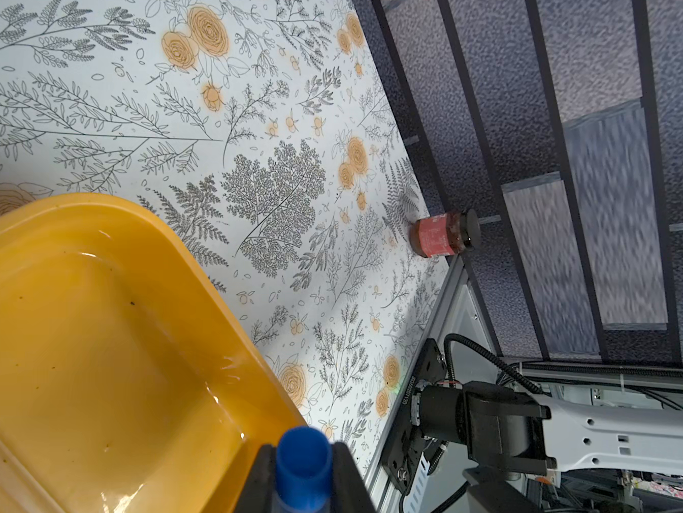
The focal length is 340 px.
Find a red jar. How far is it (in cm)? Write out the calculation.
Location: (443, 234)
Edges: (441, 214), (448, 254)
Span in pixels = sqrt((448 - 441)**2 + (254 - 214)**2) = 41 px
Physical span ~ 5.4 cm
Distance = focal length * physical span / span in pixels = 340 * 5.4 / 41 = 44.8 cm
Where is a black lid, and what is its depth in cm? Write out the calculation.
Location: (470, 219)
Edges: (470, 208), (470, 249)
Span in pixels = 249 - 208 = 41 px
Physical span ~ 5.3 cm
Distance = focal length * physical span / span in pixels = 340 * 5.3 / 41 = 44.0 cm
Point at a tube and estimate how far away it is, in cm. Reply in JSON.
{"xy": [304, 454], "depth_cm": 8.4}
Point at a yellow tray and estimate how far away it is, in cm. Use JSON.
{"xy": [64, 319], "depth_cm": 19.7}
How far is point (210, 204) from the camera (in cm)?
27.8
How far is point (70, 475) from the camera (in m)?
0.191
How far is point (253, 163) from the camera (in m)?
0.316
